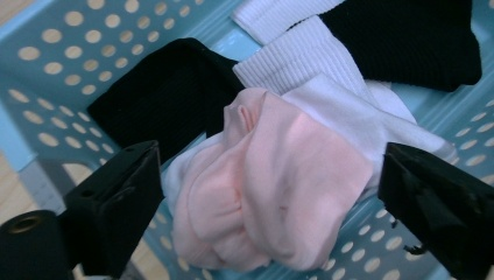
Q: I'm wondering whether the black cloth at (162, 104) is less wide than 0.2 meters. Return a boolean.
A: True
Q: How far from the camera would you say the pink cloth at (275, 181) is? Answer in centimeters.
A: About 14.2 centimeters.
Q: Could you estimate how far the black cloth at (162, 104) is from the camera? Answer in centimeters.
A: Looks like 18.9 centimeters.
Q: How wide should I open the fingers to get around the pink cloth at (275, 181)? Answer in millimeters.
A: It's about 97 millimeters across.
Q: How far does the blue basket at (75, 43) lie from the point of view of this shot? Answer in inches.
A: The camera is 5.8 inches from the blue basket at (75, 43).
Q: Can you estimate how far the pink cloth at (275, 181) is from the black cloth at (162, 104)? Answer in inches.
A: I get 4.1 inches.
